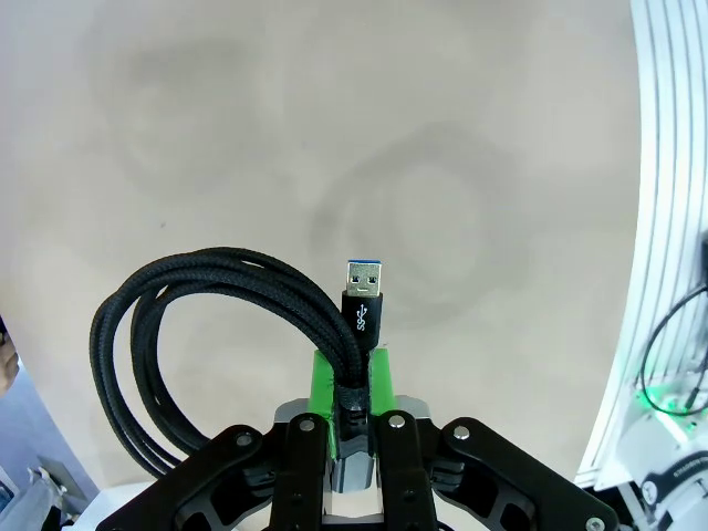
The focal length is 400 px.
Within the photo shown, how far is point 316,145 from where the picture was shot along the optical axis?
239 mm

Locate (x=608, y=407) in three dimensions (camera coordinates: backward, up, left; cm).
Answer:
(-49.2, -20.2, -38.3)

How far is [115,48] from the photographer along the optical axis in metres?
0.21

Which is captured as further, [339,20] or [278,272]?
[339,20]

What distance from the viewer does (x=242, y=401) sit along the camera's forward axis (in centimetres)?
32.2

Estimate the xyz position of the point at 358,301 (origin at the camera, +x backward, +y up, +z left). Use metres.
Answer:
(-0.141, -0.010, -0.002)

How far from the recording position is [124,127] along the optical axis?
9.38 inches

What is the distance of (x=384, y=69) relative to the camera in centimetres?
21.9

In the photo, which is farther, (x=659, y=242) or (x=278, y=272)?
(x=659, y=242)

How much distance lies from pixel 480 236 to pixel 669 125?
0.33 metres

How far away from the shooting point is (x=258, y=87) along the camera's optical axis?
8.93 inches

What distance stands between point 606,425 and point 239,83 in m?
0.65

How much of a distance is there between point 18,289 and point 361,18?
386 millimetres

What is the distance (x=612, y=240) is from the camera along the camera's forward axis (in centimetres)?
25.0

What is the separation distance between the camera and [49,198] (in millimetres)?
260

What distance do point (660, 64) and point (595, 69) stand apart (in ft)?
0.79

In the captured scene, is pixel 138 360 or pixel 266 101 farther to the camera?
pixel 266 101
